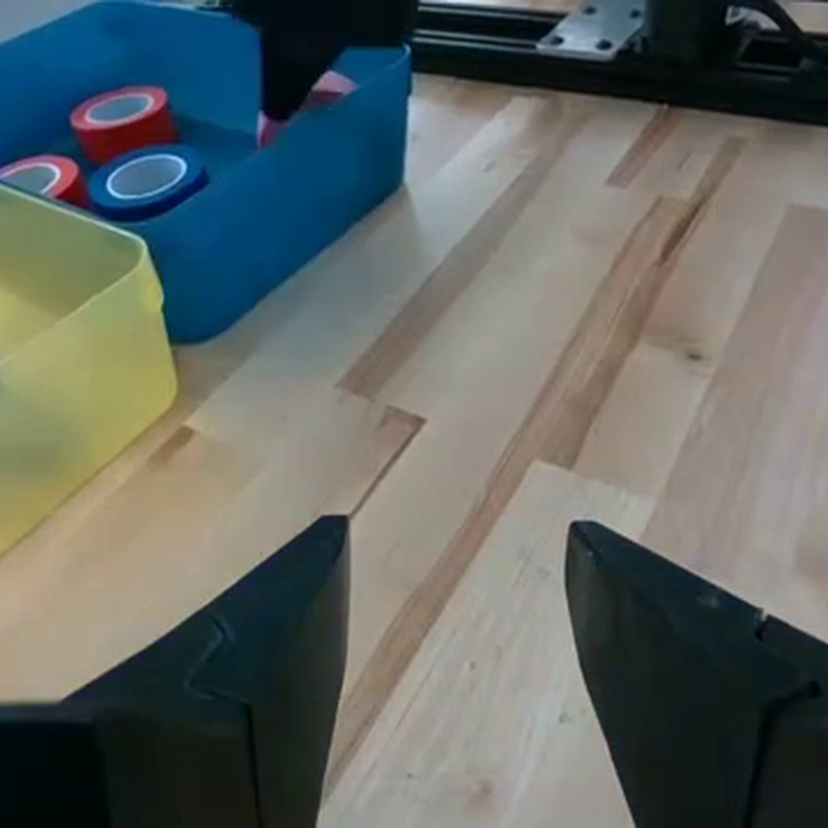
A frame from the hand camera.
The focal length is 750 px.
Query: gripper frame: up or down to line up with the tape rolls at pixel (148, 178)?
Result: up
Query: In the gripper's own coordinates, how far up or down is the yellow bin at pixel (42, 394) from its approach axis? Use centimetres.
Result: down by 2.1 centimetres
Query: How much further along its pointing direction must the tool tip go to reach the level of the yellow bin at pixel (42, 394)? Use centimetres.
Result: about 13.8 centimetres
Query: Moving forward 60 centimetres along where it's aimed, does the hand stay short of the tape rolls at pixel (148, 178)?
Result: no
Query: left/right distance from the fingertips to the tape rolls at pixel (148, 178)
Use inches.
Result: left by 5.5 inches
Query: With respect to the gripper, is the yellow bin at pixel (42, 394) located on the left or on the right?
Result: left
